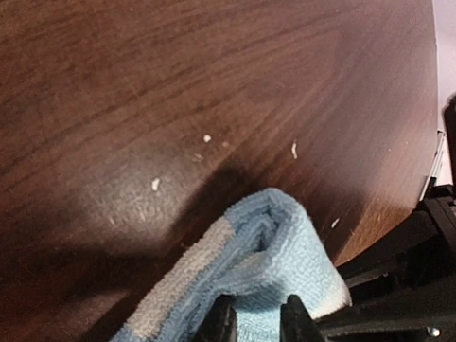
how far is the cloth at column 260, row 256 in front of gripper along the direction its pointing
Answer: 0.9 cm
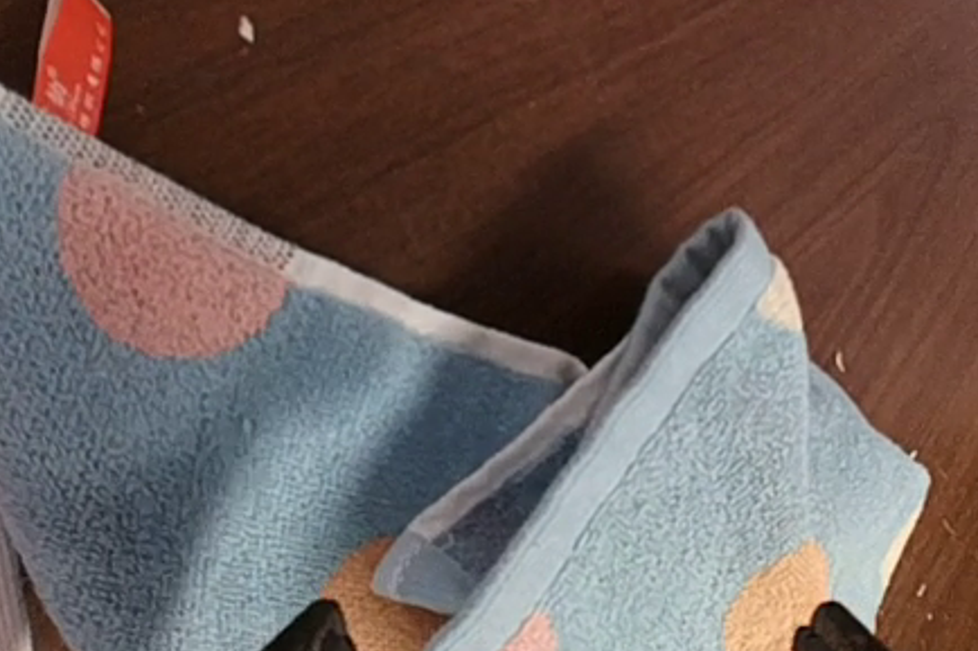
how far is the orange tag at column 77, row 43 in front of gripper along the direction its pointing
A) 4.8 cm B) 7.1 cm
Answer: A
